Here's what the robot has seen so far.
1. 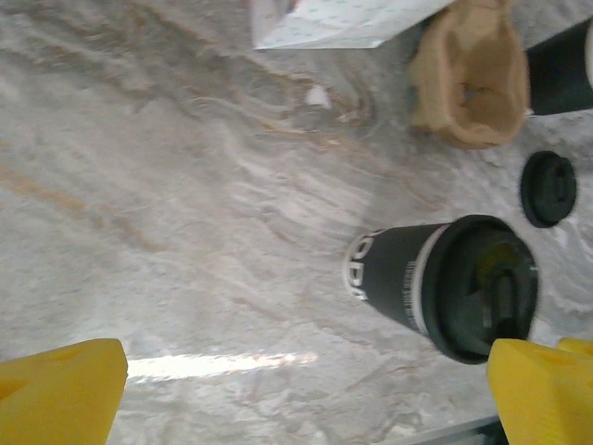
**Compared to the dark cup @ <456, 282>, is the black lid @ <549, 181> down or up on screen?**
up

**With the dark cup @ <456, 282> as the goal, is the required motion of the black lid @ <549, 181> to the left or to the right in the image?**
left

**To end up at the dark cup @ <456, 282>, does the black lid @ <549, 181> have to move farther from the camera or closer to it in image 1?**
closer

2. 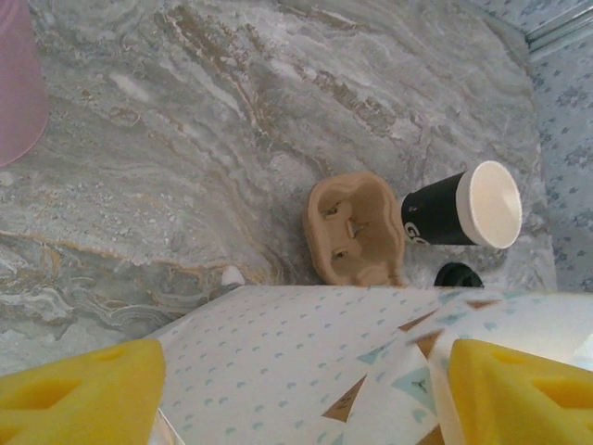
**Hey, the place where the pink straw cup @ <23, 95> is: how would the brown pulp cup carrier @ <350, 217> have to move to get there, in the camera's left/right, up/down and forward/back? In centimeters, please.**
left: 20.2 cm, up: 6.3 cm and back: 18.9 cm

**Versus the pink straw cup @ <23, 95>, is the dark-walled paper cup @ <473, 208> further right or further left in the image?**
right

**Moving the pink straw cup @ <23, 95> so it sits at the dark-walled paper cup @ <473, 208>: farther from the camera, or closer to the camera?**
farther

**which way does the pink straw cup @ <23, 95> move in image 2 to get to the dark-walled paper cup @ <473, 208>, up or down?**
down

